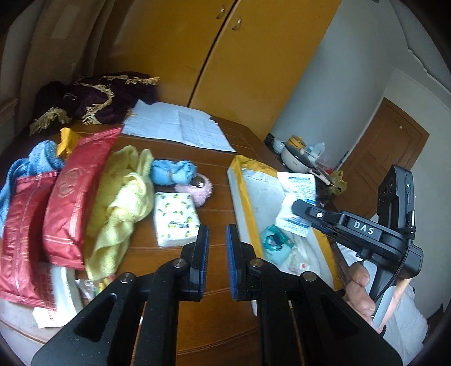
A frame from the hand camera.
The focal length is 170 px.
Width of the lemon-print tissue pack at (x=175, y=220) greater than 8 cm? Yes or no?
No.

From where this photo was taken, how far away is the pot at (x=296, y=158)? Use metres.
About 1.14 m.

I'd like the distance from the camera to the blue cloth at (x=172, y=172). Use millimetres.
About 248 mm.

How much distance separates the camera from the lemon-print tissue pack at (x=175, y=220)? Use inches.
About 8 in.

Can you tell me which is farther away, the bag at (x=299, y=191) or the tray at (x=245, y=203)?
The tray.

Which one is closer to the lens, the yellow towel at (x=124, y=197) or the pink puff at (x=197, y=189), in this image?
The yellow towel.

